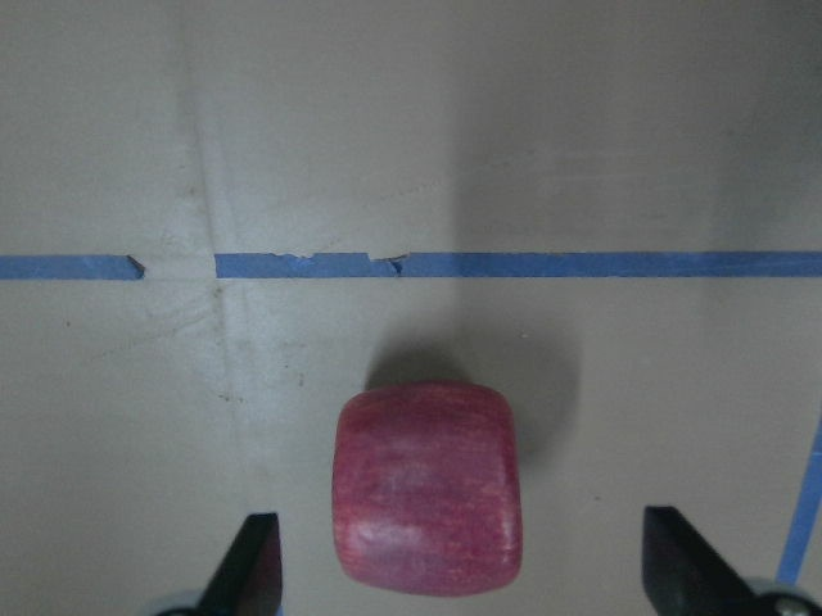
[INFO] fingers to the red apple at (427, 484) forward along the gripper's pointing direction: 3.3 cm
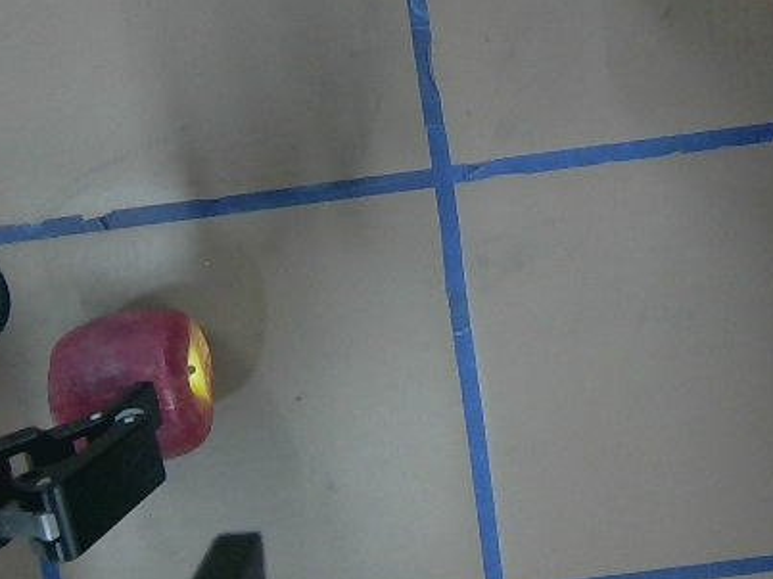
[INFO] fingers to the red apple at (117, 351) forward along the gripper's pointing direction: 25.2 cm
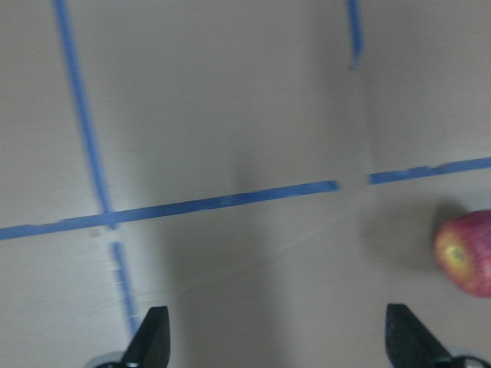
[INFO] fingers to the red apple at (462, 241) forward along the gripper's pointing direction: 13.3 cm
